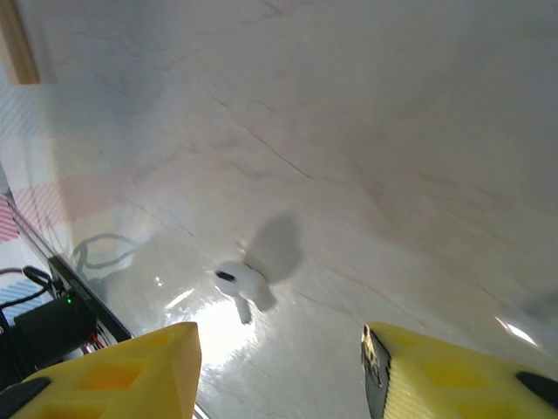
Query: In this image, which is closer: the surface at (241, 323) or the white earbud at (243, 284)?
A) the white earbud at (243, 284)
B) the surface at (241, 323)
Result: A) the white earbud at (243, 284)
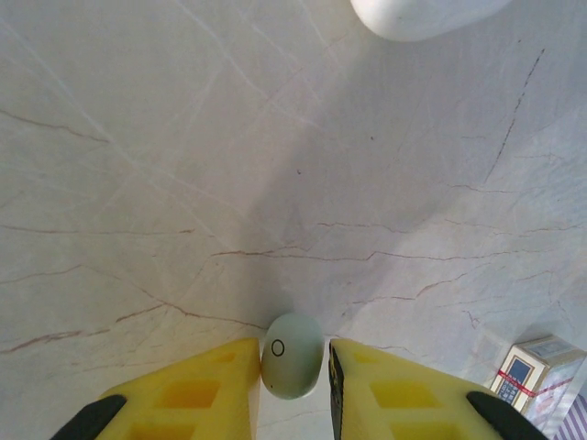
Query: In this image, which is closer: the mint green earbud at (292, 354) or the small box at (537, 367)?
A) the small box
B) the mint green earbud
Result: B) the mint green earbud
